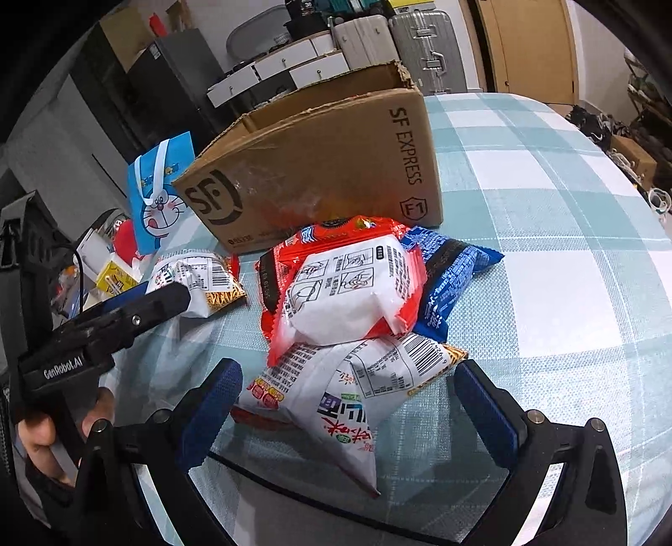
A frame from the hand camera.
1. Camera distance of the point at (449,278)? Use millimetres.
Depth: 128 mm.
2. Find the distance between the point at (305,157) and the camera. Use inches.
Somewhere near 6.0 in.
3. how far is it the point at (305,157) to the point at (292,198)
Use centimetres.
Straight line: 4.0 cm.
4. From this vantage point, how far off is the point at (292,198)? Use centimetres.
The point at (292,198) sits about 18.7 cm away.
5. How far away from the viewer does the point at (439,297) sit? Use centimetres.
Somewhere near 12.5 cm.
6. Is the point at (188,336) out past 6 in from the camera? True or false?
true
